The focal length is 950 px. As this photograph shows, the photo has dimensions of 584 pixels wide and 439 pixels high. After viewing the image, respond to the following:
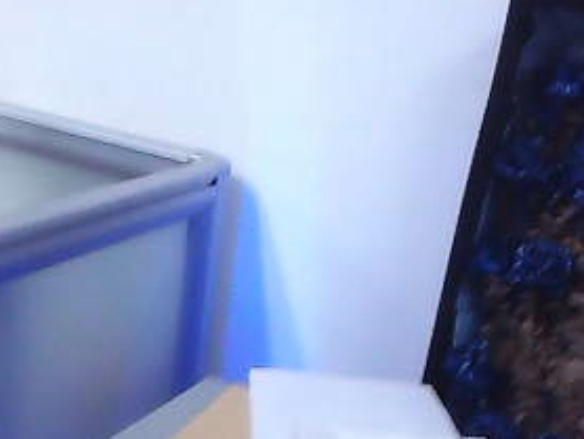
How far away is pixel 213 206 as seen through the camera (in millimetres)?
984

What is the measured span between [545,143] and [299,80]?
0.923 ft

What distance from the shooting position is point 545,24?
0.822 m

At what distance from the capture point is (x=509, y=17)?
0.805 metres

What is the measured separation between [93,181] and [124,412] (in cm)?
27.6

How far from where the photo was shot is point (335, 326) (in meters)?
1.014

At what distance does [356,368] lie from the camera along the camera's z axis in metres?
1.012

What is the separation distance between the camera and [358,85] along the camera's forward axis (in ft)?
3.127

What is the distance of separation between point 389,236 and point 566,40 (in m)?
0.264

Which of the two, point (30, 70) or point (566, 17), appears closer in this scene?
point (566, 17)

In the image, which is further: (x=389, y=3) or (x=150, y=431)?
(x=389, y=3)

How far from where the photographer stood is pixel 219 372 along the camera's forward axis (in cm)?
108.7

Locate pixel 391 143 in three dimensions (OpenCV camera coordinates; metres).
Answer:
(0.099, -0.075, 0.947)

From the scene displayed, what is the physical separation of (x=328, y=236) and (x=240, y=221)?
0.106 meters

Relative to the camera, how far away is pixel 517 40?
0.807 metres

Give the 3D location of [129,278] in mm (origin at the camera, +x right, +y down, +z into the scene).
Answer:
(-153, 55, 895)

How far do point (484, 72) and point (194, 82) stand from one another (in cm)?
32.1

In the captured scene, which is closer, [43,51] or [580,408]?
[580,408]

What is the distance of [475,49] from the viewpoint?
0.894 metres

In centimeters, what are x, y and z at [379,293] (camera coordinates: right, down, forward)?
(9.0, 7.6, 98.3)

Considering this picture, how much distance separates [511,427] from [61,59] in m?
0.666
